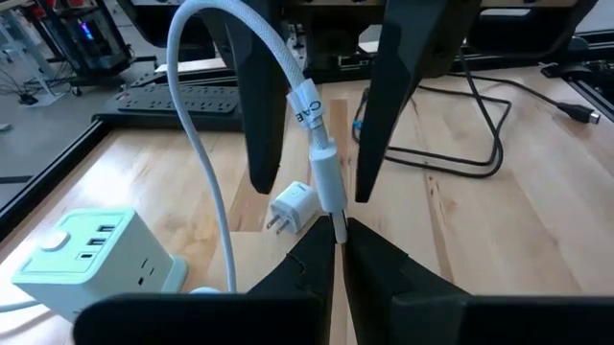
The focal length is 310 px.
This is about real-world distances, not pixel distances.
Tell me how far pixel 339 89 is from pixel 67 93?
3829 millimetres

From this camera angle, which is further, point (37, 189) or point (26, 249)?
point (37, 189)

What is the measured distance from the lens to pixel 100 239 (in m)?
0.228

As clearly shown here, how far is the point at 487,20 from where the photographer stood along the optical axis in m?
0.130

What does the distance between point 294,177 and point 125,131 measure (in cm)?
33.8

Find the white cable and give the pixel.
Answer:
[321, 168]

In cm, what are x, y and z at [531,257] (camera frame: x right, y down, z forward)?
(18.9, 7.0, 26.1)

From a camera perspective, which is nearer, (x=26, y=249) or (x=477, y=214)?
(x=477, y=214)

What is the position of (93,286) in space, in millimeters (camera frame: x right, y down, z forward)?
(-144, 74, 205)

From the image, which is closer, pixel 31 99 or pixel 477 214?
pixel 477 214

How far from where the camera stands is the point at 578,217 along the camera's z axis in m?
0.285

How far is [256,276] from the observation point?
28.4cm

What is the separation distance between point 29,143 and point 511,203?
11.050 feet

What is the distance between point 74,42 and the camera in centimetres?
288.3

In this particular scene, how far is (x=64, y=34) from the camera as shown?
281.5 cm

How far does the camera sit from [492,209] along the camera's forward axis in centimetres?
30.4

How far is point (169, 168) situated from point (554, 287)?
0.440 meters

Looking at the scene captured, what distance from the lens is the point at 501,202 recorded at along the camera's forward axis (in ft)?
1.013
